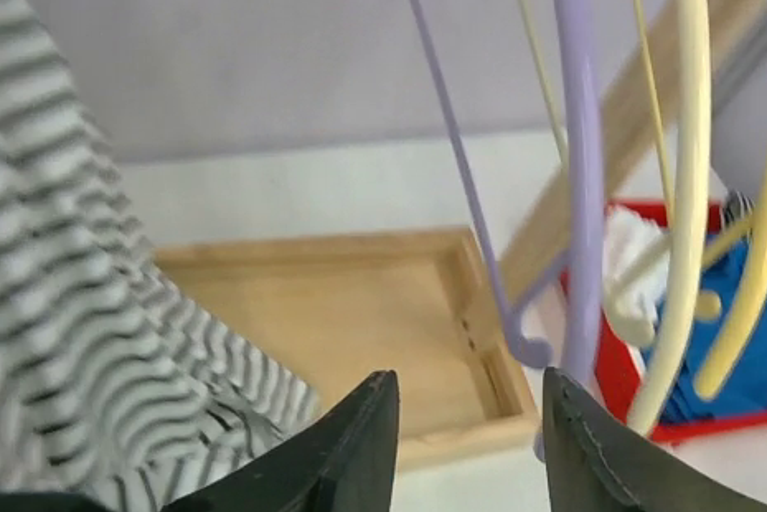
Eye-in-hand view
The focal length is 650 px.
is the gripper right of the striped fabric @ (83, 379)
Yes
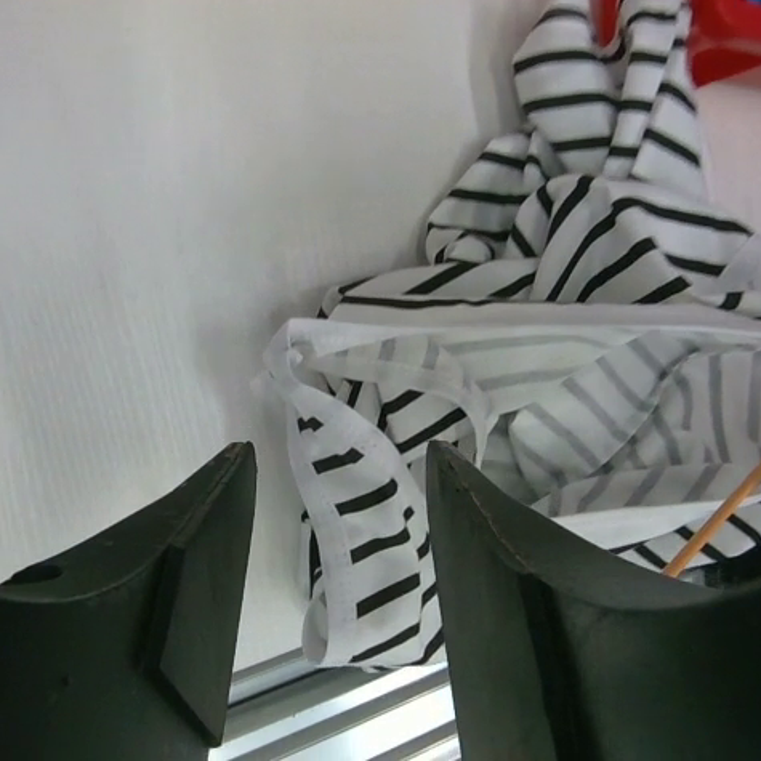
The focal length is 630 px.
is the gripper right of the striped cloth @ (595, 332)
No
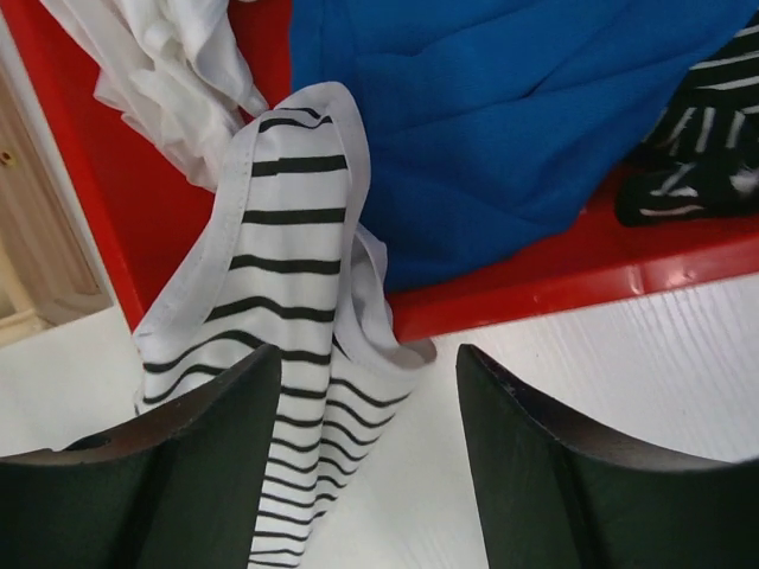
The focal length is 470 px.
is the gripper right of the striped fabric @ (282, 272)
Yes
